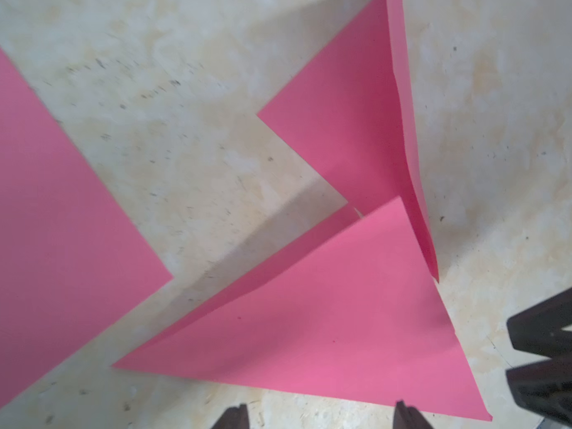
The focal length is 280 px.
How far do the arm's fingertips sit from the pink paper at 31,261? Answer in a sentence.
Measured at the fingertips, my distance to the pink paper at 31,261 is 18.3 cm.
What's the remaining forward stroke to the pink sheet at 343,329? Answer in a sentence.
The fingertips would draw even with the pink sheet at 343,329 after a forward move of 9.0 cm.
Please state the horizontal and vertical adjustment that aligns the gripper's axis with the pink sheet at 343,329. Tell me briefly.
You'd move 2.4 cm to the right and 4.6 cm down.
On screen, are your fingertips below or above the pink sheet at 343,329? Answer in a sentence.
The fingertips appear below the pink sheet at 343,329 in the picture.
